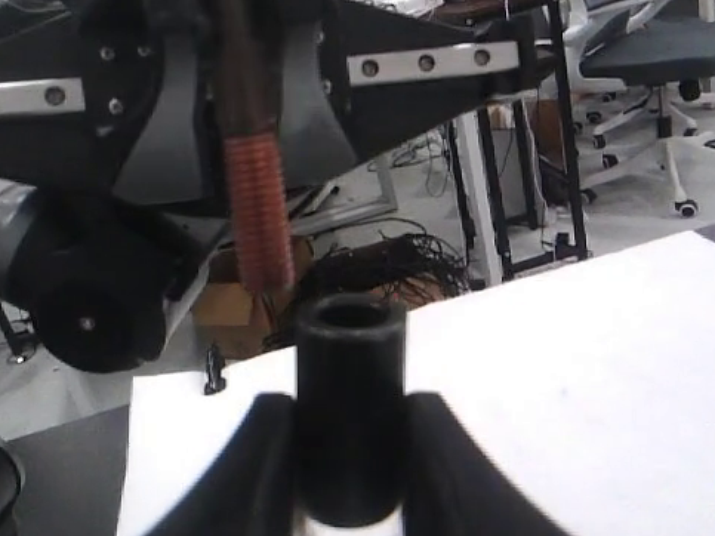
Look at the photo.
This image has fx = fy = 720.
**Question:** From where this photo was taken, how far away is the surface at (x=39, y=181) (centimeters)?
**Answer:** 17.1 cm

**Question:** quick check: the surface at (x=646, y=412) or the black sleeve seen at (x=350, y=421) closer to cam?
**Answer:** the black sleeve seen at (x=350, y=421)

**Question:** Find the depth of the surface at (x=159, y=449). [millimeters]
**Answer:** 649 mm

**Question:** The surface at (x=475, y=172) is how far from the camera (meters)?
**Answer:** 2.020 m

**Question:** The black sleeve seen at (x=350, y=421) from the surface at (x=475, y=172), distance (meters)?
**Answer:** 1.959 m

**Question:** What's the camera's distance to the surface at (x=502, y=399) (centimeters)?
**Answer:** 60.5 cm

